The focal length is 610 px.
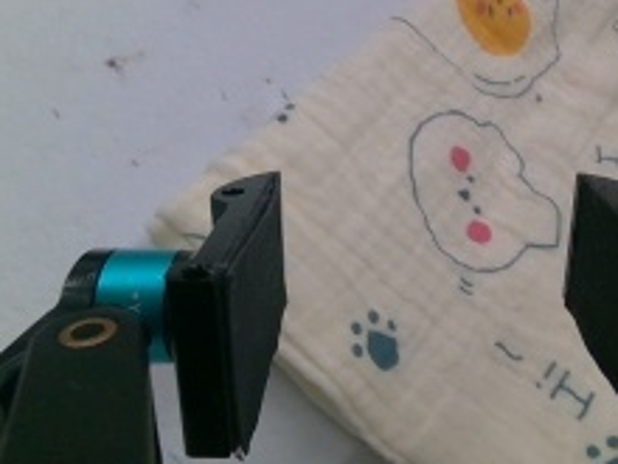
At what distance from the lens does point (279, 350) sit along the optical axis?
0.15 metres

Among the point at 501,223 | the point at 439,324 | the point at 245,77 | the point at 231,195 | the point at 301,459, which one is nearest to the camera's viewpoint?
the point at 231,195

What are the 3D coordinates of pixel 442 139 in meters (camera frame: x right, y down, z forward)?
(0.044, -0.031, 0.197)

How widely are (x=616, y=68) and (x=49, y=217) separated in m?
0.21

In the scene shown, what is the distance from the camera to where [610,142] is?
0.21 meters

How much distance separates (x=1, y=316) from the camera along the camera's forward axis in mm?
162

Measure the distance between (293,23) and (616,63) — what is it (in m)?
0.13

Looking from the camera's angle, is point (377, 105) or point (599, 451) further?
point (377, 105)

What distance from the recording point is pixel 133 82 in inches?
8.16

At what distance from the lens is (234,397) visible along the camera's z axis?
0.252 ft

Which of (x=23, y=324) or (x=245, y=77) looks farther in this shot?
(x=245, y=77)

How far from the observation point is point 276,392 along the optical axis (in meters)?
0.16

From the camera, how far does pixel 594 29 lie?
24.5cm

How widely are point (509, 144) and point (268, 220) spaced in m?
0.14

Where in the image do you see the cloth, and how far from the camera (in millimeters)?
(504, 178), 200 millimeters

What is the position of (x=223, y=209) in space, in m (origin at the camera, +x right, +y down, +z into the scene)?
(-0.013, -0.004, 0.094)

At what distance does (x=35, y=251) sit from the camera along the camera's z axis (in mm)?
172
